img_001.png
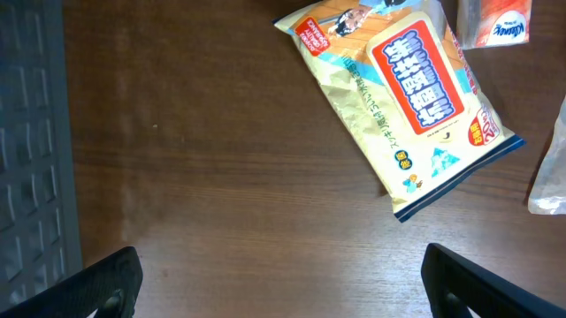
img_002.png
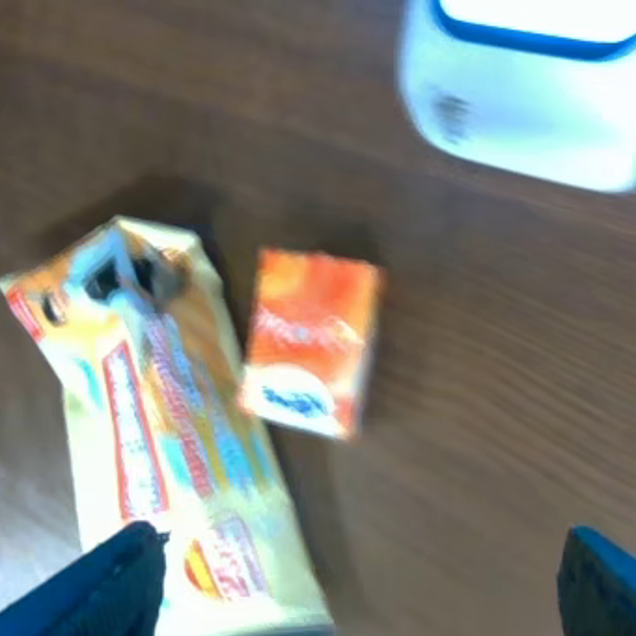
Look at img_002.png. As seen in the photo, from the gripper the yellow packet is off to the left.
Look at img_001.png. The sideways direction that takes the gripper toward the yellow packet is right.
